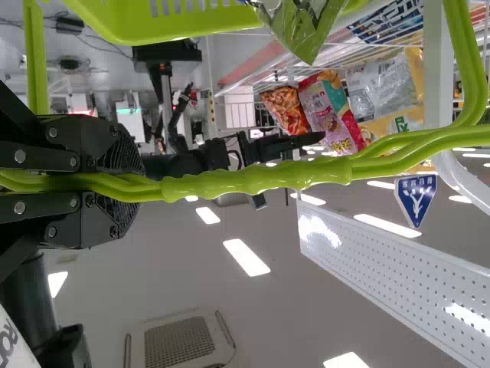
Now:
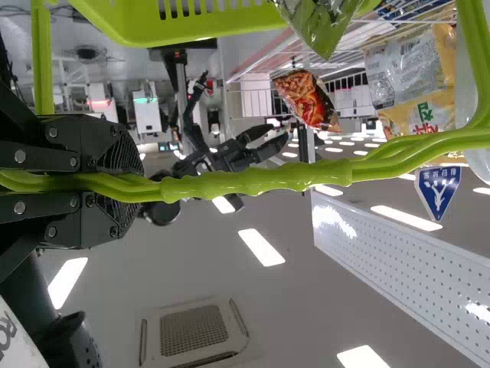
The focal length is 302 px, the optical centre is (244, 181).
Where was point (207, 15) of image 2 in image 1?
moved
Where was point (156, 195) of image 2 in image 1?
moved
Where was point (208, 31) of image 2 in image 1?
moved
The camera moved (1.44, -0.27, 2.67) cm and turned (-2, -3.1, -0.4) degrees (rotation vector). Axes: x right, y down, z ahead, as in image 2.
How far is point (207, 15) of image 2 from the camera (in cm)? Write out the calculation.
Match in image 1: it moved, so can't triangulate
Depth by eye ≈ 31.3 cm
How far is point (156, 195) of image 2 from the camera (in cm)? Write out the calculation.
Match in image 1: it moved, so can't triangulate
Depth by eye ≈ 14.3 cm
